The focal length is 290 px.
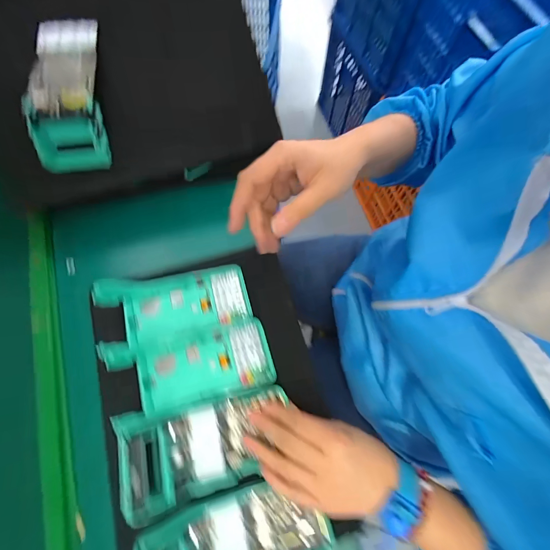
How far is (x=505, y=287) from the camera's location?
22.5 cm

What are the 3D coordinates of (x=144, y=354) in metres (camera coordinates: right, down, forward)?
(-0.157, 0.095, 0.351)

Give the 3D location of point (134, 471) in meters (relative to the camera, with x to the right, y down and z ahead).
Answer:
(-0.127, 0.178, 0.265)

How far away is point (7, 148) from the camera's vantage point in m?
0.360

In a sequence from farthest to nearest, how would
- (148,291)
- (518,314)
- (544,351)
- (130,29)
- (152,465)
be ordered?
(130,29)
(148,291)
(152,465)
(518,314)
(544,351)

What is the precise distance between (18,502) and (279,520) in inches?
13.90

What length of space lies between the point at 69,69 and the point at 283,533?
54.7 cm

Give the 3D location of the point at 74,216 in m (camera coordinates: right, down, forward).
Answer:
(-0.263, -0.077, 0.384)

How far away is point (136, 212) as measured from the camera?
1.387ft

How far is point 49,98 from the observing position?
311mm

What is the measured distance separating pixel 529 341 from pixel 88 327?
490 mm

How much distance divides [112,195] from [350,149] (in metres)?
0.306

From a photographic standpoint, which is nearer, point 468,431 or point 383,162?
point 468,431

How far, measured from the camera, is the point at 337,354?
569 millimetres

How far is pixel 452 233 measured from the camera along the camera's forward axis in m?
0.269

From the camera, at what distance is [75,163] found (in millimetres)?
339

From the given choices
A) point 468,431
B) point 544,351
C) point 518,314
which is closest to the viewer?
point 544,351

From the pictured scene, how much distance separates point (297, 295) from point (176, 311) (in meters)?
0.284

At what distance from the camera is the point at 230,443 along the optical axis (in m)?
0.322

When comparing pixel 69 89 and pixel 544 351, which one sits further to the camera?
pixel 69 89

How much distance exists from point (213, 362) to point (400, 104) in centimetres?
38.4

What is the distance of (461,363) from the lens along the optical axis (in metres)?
0.241

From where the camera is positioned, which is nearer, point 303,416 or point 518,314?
point 518,314
